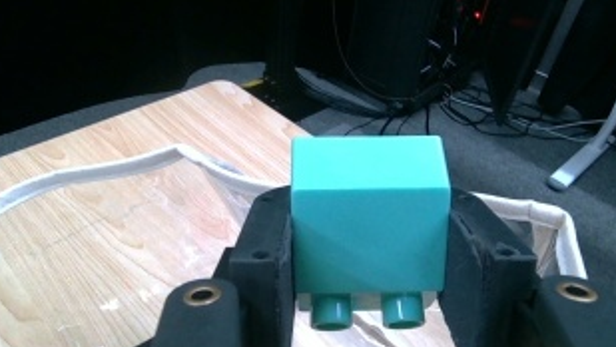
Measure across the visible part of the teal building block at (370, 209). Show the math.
Real size ≈ 3.8 cm
Endpoints: (370, 138), (370, 308)
Size in pixels = 308 − 138 = 170 px
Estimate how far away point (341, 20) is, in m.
1.540
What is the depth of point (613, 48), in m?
1.693
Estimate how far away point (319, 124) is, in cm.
169.0
